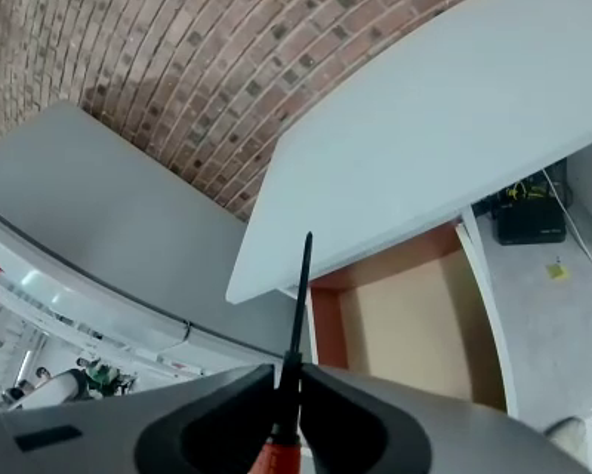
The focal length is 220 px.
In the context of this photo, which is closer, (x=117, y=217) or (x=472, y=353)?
(x=472, y=353)

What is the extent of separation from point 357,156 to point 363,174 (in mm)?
52

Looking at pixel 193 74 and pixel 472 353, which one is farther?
pixel 193 74

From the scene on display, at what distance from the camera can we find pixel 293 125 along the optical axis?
695 mm

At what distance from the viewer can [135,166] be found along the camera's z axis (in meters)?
0.661

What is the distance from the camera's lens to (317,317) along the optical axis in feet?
1.337

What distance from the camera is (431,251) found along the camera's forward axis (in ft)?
1.092

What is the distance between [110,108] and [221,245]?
691 mm

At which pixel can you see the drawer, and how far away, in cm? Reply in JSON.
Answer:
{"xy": [410, 320], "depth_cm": 35.9}

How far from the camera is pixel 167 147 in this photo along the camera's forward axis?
0.770 m

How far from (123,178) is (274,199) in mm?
561

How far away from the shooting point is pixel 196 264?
689 mm

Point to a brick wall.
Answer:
[255,34]

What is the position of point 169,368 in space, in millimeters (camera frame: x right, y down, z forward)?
(-634, 649, 911)

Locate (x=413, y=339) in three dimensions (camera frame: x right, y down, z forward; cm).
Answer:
(20.8, 17.7, 34.3)

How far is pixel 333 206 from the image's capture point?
0.913ft

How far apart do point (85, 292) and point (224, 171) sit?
0.631 m

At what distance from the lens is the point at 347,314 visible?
453mm
